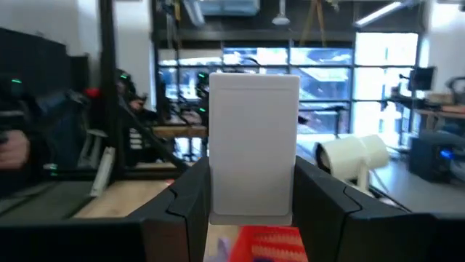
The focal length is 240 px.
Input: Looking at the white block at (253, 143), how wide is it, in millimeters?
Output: Looks like 35mm.
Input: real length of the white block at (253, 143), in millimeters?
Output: 62mm.
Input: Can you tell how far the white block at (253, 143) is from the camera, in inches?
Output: Estimated at 3.8in.
